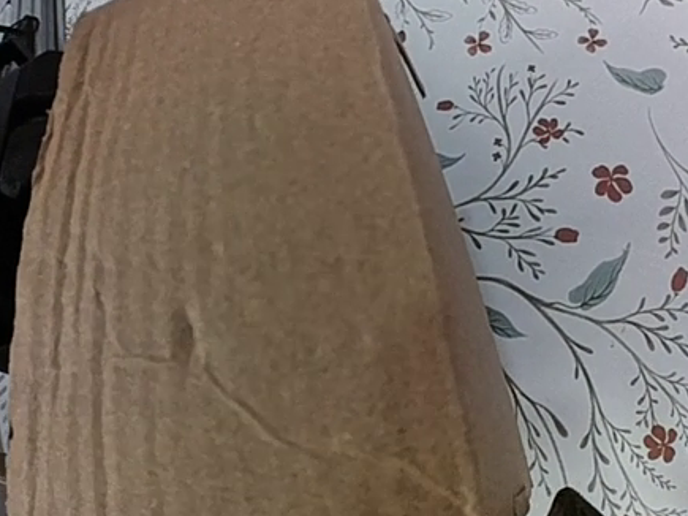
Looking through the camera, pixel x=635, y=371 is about 0.181 metres away.
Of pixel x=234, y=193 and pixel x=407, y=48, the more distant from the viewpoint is pixel x=407, y=48.
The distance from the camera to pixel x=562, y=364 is 0.195 metres.
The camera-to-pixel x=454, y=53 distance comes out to 0.244 metres.
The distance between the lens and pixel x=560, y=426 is 0.190 metres.
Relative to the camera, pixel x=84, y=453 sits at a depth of 0.055 metres.
